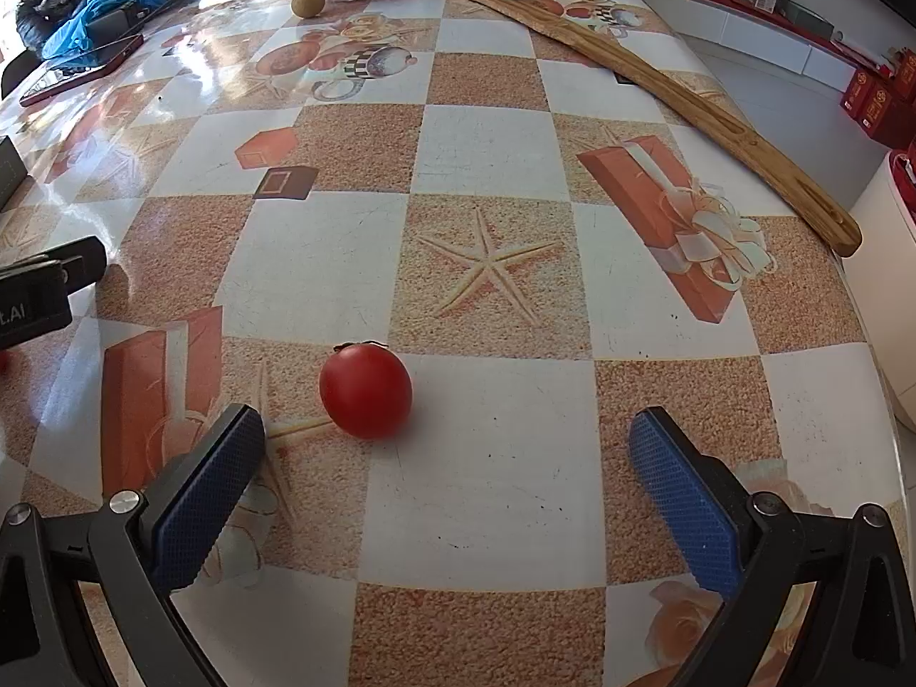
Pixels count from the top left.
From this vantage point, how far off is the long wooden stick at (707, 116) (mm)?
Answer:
184mm, roughly.
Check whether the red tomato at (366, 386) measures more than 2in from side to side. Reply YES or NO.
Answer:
NO.
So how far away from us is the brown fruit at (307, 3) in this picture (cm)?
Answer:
About 28.1cm from the camera.
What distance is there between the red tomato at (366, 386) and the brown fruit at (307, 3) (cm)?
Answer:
Roughly 31.5cm in a straight line.
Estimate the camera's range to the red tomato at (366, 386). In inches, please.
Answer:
It's about 3.9in away.
